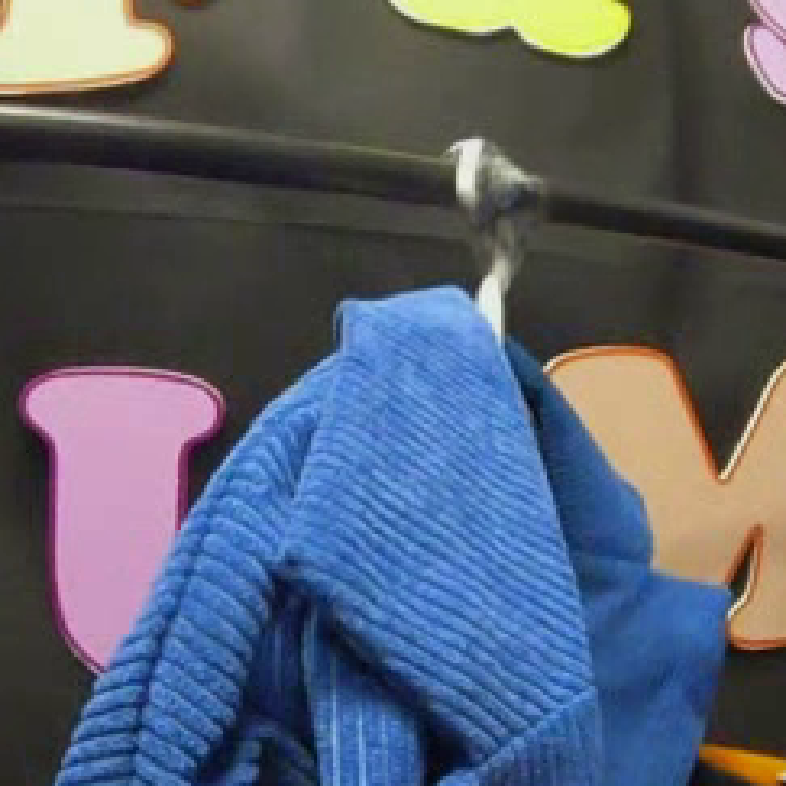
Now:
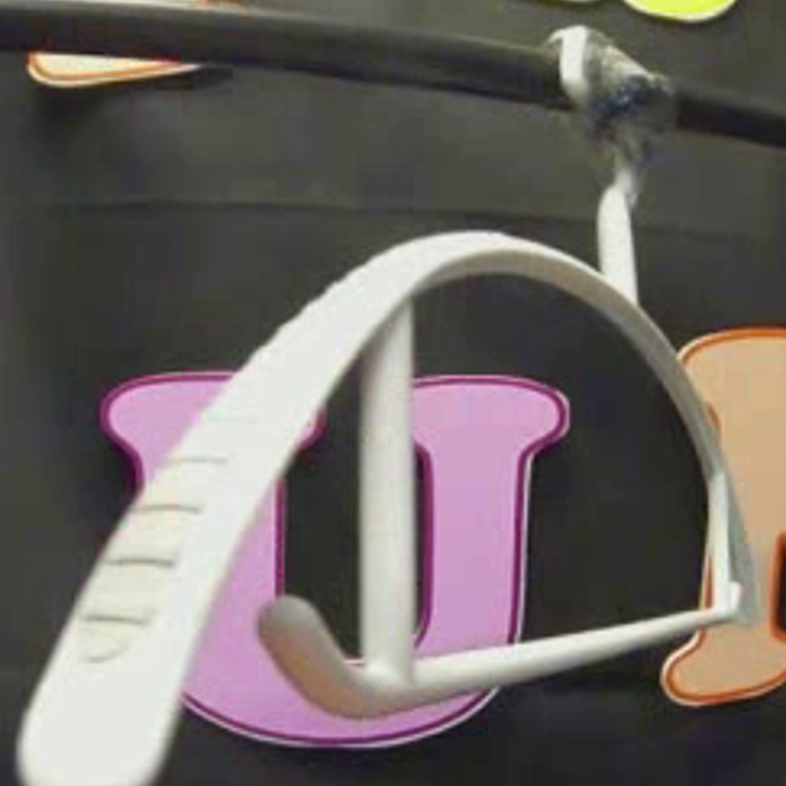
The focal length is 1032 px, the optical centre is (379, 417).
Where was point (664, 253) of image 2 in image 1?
[530, 281]
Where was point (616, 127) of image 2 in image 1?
[497, 225]
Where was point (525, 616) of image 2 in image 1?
hidden
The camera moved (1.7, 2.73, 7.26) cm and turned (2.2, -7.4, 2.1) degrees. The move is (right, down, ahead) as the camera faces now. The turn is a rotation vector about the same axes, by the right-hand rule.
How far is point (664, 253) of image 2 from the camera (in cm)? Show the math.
Same point in image 1: (530, 281)
Lens distortion: too large to triangulate
Estimated depth ≈ 68.5 cm
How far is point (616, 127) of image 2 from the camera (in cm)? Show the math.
Same point in image 1: (497, 225)
Lens distortion: too large to triangulate
Estimated depth ≈ 26.8 cm
